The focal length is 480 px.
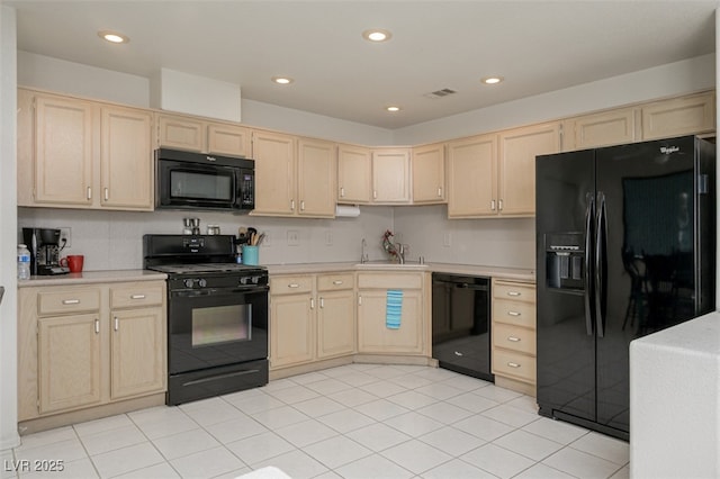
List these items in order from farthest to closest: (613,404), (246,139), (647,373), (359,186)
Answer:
(359,186) → (246,139) → (613,404) → (647,373)

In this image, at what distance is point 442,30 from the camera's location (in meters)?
3.01

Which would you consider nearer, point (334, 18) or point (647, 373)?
point (647, 373)

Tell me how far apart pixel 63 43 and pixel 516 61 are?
10.5ft

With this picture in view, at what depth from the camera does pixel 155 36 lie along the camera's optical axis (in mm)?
3123

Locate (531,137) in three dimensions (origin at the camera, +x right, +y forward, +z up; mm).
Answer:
(1438, 3984, 853)

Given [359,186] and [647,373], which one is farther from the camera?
[359,186]

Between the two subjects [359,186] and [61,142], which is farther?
[359,186]

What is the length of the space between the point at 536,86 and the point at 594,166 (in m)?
1.32

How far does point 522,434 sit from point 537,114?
2.79 m

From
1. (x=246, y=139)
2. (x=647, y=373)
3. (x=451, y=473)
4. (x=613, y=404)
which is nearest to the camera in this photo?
(x=647, y=373)

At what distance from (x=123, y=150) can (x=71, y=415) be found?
6.11ft

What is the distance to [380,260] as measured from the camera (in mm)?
5602

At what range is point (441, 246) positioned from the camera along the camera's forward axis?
5.16 m

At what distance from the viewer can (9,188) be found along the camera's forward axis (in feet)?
9.14

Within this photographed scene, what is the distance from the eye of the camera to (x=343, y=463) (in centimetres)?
259

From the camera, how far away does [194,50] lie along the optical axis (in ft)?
11.0

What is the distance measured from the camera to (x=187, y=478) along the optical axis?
7.92 feet

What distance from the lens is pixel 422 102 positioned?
460 cm

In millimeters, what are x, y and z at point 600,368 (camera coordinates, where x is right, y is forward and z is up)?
(1520, 3008, -815)

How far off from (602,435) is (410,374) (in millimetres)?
1673

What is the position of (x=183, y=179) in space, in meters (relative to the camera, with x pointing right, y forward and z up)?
(-1.38, 3.73, 0.47)

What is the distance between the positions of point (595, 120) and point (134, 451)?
12.5 feet
